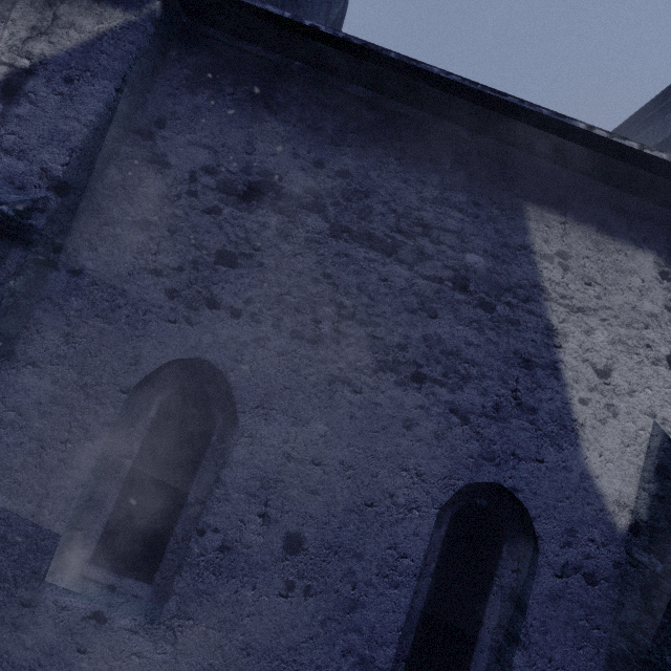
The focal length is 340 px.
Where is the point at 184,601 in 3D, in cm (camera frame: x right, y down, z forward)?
(-124, 217, 274)

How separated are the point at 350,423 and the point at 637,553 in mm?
2737

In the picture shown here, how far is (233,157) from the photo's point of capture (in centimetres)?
326

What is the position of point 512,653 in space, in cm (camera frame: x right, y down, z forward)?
(152, 273, 288)

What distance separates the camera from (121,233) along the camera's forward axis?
3102mm

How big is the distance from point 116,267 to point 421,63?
323 centimetres

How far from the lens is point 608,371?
3.22 m

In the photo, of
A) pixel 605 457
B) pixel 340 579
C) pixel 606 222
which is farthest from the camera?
pixel 606 222

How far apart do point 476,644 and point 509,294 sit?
10.6 feet

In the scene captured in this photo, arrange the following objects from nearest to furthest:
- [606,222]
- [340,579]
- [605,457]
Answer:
[340,579] → [605,457] → [606,222]

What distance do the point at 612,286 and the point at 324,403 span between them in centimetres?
307

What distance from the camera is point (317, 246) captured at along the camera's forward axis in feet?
10.5

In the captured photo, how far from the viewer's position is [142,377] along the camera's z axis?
2947 millimetres

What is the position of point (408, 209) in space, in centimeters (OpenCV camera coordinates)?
(72, -125, 331)

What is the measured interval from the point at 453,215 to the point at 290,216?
160cm

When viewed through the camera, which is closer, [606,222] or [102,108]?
[102,108]

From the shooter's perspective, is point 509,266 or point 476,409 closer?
point 476,409

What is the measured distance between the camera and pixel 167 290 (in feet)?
10.0

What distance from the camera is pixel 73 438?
112 inches

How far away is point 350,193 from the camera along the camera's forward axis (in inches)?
130

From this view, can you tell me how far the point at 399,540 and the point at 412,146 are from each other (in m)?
3.73

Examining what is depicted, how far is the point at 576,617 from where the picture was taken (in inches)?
115
